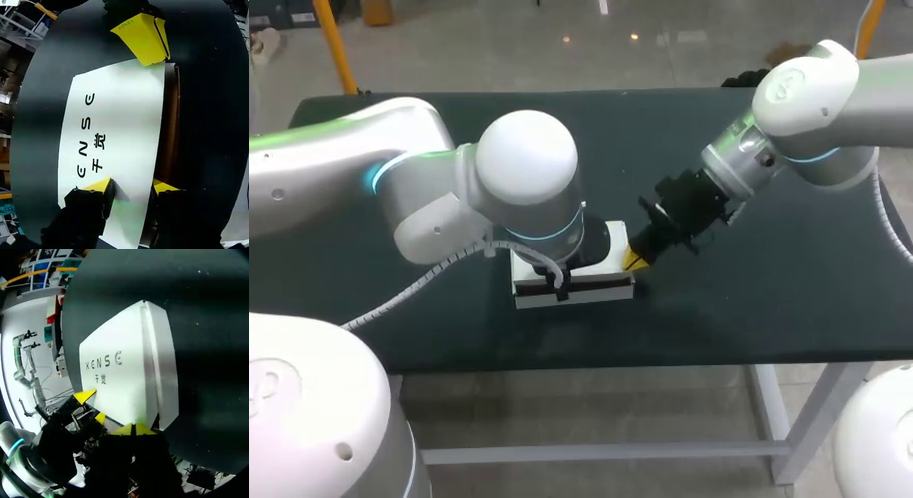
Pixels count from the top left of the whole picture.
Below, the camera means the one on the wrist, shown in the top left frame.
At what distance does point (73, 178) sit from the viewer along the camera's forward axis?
5.18 inches

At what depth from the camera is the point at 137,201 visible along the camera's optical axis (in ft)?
0.289

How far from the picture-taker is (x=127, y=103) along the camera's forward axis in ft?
0.352

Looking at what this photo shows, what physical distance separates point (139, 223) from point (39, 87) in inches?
14.95

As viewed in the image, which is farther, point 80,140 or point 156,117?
point 80,140

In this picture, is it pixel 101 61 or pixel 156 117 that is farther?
pixel 101 61

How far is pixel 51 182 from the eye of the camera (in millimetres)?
224

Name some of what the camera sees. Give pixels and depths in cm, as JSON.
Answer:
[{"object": "white lid", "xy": [111, 122], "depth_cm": 11.3}]

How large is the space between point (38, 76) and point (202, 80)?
422mm

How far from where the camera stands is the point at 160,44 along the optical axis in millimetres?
74

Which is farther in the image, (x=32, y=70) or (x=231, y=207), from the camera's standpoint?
(x=32, y=70)

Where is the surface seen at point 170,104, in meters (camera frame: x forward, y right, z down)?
(0.110, 0.040, -0.018)

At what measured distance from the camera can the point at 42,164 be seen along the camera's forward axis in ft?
0.805

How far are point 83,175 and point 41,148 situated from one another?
19.7 cm

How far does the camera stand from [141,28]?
2.59 inches

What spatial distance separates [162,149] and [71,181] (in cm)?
10.7

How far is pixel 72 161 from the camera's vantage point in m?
0.136

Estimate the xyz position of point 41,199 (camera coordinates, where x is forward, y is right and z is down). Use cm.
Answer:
(24.2, -21.3, 18.4)
